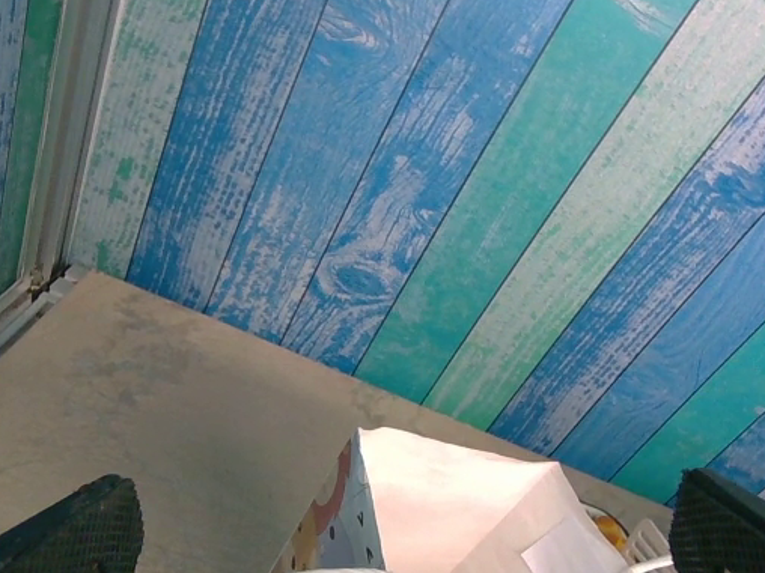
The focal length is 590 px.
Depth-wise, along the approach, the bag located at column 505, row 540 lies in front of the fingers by 0.156 m.
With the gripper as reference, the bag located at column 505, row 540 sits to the right.
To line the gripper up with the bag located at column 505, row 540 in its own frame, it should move 0.055 m to the right and 0.190 m down.
